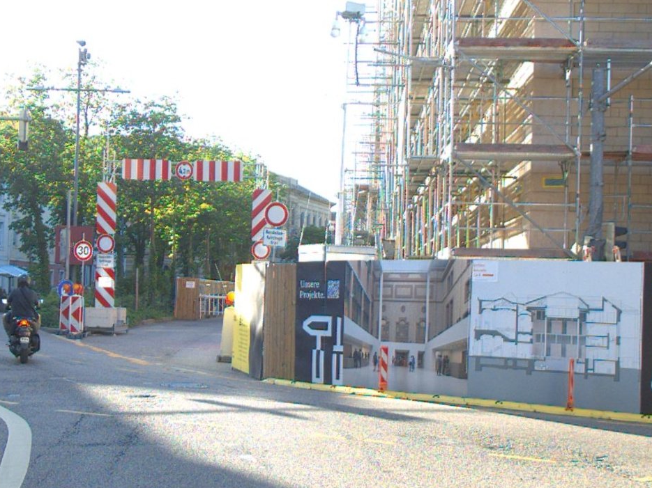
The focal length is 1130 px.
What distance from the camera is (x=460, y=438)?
12246 mm

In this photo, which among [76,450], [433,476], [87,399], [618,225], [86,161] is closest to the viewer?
[433,476]

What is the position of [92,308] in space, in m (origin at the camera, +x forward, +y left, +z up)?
(35.08, 7.36, -1.91)

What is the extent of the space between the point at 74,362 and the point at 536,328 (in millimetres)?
9771

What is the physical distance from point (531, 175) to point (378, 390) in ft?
29.5

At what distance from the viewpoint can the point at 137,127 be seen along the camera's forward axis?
2075 inches

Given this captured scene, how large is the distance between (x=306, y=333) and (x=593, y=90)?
26.8 feet

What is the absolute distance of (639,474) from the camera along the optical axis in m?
10.5

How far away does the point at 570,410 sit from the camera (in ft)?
50.9

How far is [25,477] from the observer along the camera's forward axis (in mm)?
8918

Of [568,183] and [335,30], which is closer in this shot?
[335,30]

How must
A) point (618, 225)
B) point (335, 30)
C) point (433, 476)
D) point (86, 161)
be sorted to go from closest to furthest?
point (433, 476) < point (335, 30) < point (618, 225) < point (86, 161)

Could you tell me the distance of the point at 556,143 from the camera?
75.0 ft

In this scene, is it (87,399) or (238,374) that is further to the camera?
(238,374)

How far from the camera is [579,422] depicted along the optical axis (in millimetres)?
14222

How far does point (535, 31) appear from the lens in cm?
2486

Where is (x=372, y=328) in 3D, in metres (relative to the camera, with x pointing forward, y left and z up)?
(17.98, -0.74, -1.28)

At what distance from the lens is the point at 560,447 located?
472 inches

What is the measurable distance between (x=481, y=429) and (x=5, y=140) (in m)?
42.2

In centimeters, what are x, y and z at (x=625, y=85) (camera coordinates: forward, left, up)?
(2483, -638, 321)

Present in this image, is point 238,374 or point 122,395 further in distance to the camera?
point 238,374

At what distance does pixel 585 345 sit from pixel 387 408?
121 inches

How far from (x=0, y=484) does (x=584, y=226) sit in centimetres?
1816
